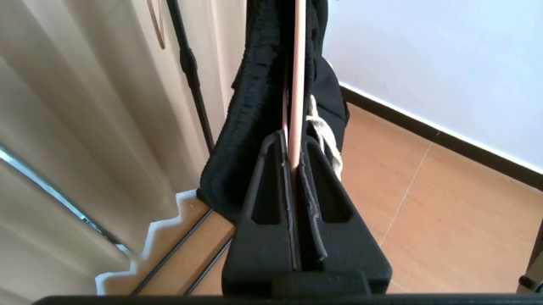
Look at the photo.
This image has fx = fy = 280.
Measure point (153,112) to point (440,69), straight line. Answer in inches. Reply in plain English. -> As the crow flies, point (153,112) to point (440,69) is 49.3 inches.
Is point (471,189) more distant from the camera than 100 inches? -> no
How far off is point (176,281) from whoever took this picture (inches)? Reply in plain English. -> In this image, the depth of point (176,281) is roughly 42.0 inches.
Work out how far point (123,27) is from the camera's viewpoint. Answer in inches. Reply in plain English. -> Point (123,27) has a depth from the camera of 25.7 inches.
